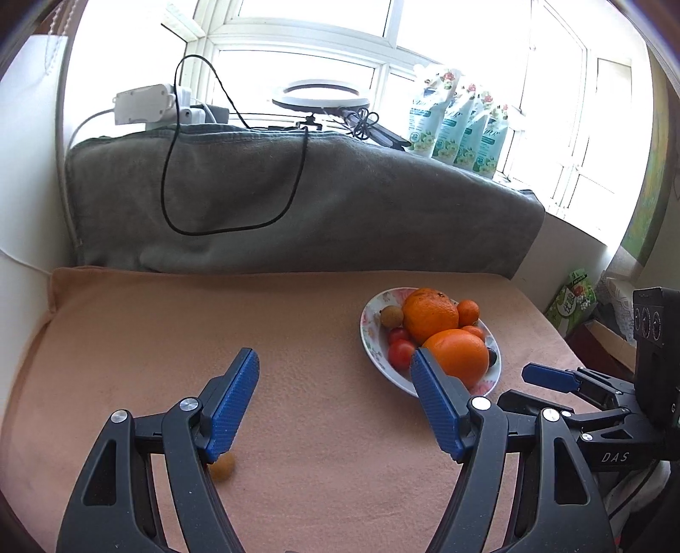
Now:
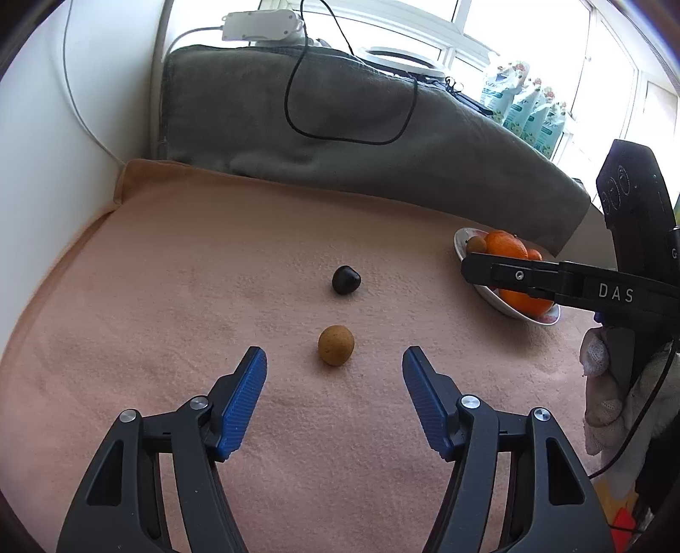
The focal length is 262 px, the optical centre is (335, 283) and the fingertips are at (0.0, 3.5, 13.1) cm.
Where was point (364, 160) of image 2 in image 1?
[254, 243]
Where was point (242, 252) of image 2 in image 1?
[145, 367]
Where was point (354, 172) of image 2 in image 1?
[248, 255]
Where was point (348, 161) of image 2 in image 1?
[240, 245]
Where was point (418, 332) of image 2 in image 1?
[307, 439]
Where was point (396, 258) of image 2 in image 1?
[294, 351]
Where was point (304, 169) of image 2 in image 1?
[202, 259]
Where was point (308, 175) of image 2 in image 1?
[205, 265]
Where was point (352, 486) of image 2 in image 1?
out of view
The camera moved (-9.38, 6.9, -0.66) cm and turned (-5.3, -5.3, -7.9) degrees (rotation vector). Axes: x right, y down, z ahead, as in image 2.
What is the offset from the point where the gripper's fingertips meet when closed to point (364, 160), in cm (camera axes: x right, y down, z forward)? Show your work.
Match in image 1: (254, 243)
Lens distortion: small
Without the rotation = (254, 243) rotated by (5.3, 5.3, 7.9) degrees = (286, 210)
Disparity in x = 286 - 364 = -78 px
Pixels from centre = 286 - 335 = -49 px
Depth = (focal length * move right - pixels from centre * move ahead) / disparity = (262 * (-9.38) - (-49) * (-0.66)) / (-78) = (-2457.56 - 32.34) / (-78) = -2489.9 / (-78) = 31.9 cm
Right of the camera ≈ 3.8 cm
Down from the camera ≈ -16.3 cm
Offset = (right, down, depth) - fingertips = (3.8, -16.3, 31.9) - (0.0, 3.5, 13.1) = (3.8, -19.8, 18.8) cm
Is that point where the fingertips would close? no
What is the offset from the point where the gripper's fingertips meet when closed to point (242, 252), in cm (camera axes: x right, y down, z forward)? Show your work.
Match in image 1: (145, 367)
Lens distortion: too large to triangulate
Depth by eye ≈ 23.4 cm
Right of the camera ≈ -8.7 cm
Down from the camera ≈ -2.9 cm
Offset = (right, down, depth) - fingertips = (-8.7, -2.9, 23.4) - (0.0, 3.5, 13.1) = (-8.7, -6.4, 10.3) cm
Is that point where the fingertips would close? no
